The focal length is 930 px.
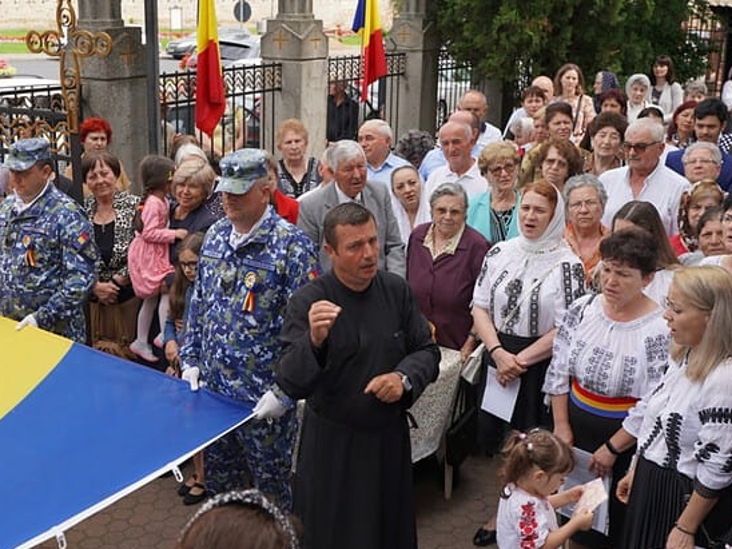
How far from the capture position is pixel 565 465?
141 inches

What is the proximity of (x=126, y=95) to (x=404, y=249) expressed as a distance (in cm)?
382

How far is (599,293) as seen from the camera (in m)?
4.47

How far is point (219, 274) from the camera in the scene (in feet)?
13.8

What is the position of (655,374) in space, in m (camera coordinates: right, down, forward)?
(1.24, 0.43, 4.04)

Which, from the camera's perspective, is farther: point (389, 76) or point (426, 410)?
point (389, 76)

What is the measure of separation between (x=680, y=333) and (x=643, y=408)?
42 cm

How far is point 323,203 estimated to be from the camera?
564 cm

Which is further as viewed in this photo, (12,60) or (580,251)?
(12,60)

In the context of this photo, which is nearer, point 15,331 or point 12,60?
point 15,331

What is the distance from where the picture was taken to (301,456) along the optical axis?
147 inches

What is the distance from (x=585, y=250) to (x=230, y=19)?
219ft

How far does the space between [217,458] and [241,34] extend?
101 ft

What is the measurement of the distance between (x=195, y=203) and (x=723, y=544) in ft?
11.4

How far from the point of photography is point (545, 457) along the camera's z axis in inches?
138

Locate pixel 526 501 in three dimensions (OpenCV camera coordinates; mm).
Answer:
(605, 853, 3542)

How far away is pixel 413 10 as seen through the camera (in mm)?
13689

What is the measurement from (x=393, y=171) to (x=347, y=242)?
2.80 meters

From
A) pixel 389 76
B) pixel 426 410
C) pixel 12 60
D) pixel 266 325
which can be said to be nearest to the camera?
pixel 266 325

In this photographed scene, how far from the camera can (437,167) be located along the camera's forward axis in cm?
720

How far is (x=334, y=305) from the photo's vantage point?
3393 millimetres

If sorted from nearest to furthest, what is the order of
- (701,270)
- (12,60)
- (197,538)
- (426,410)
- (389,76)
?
(197,538) < (701,270) < (426,410) < (389,76) < (12,60)

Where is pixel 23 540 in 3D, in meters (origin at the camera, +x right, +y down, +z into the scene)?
(-1.24, 0.96, 3.38)
